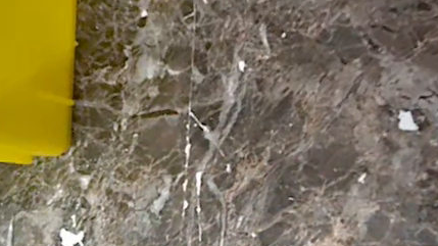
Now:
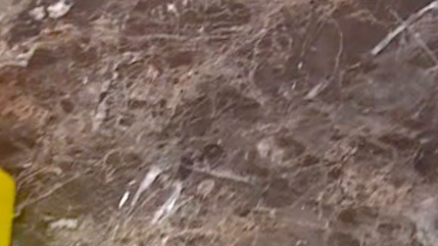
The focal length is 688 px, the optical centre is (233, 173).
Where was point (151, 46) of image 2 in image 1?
out of view
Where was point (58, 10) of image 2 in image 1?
out of view
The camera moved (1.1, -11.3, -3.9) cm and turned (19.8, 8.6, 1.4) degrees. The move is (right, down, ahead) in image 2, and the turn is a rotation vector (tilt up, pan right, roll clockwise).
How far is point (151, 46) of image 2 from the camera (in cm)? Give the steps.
Same point in image 1: out of view, so can't triangulate
Depth ≈ 38.9 cm
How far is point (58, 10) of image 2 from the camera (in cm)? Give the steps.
Same point in image 1: out of view, so can't triangulate
Depth ≈ 41.6 cm
